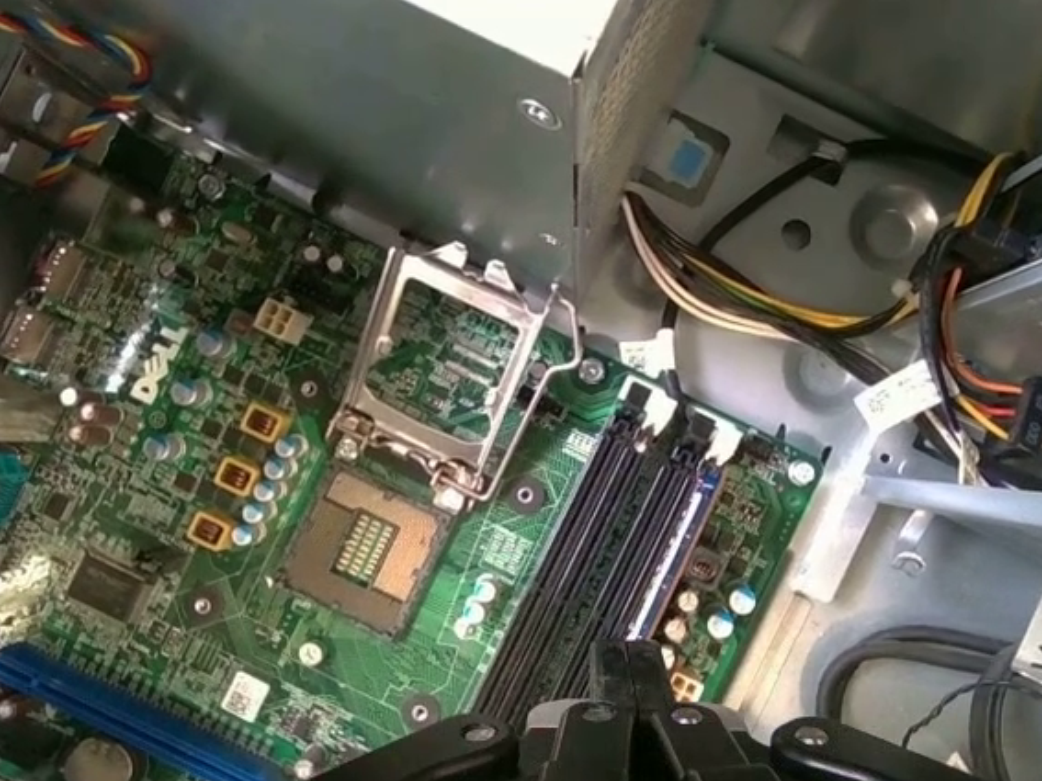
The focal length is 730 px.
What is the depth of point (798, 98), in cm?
23.7
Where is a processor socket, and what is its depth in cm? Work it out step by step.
Pixel: (364, 541)
Edge pixels: (305, 522), (423, 580)
Size in the image = sqrt((423 - 305)^2 + (580 - 522)^2) = 131 px
Real size: about 4.0 cm
Distance from the camera = focal length * real size / size in the image = 730 * 4.0 / 131 = 22.3 cm
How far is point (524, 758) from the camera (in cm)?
10.7
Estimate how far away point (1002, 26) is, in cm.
17.5
